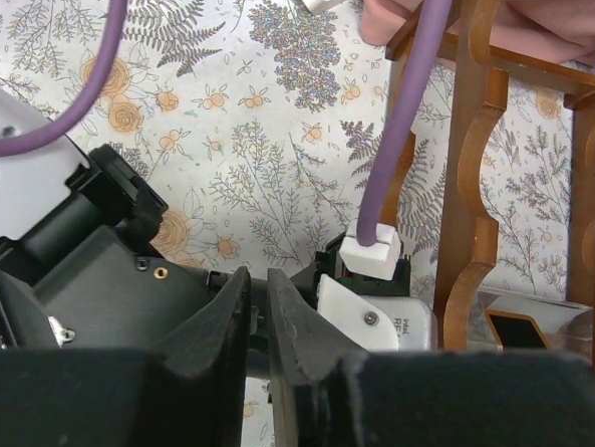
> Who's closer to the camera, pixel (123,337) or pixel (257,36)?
pixel (123,337)
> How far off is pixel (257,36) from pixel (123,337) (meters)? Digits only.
0.333
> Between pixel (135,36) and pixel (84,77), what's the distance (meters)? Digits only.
0.059
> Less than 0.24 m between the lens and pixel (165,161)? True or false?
False.
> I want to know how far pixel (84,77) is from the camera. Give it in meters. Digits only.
0.359
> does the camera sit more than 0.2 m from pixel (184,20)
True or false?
True.
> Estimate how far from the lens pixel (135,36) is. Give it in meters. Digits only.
0.376
